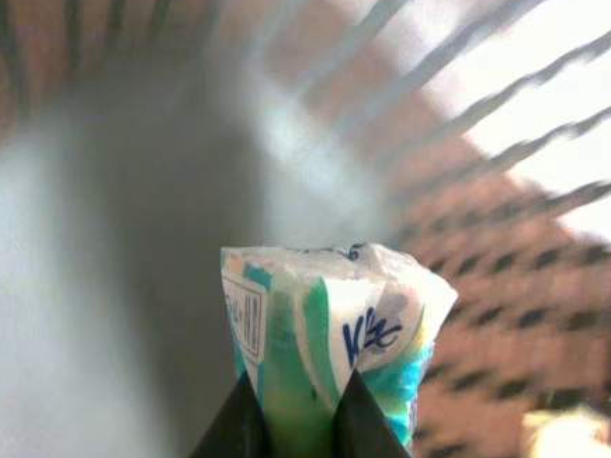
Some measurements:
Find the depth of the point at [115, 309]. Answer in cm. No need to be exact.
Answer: 23 cm
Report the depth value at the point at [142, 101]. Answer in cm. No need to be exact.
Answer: 25 cm
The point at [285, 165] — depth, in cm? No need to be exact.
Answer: 29 cm
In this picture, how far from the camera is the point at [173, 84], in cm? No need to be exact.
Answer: 26 cm
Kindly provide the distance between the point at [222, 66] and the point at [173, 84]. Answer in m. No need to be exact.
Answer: 0.03 m
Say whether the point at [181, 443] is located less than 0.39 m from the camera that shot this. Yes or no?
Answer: yes
